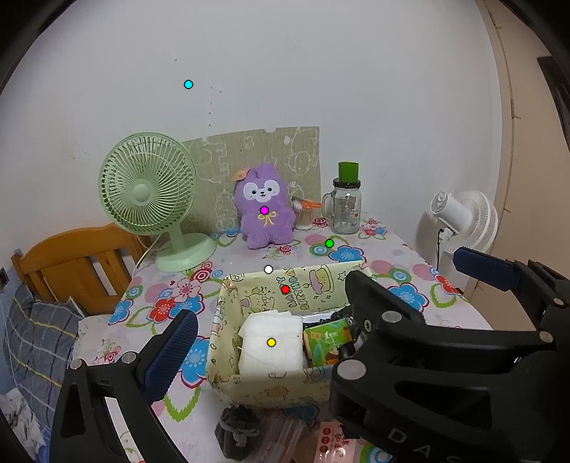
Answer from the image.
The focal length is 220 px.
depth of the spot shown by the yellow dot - 231 millimetres
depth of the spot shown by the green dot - 531 millimetres
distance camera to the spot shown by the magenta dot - 511 millimetres
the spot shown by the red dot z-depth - 293 millimetres
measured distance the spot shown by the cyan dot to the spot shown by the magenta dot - 411 millimetres
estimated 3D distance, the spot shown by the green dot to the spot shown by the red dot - 269 millimetres
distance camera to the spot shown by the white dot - 461 millimetres
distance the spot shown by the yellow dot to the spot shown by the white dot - 240 millimetres
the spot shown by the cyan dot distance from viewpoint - 414 millimetres
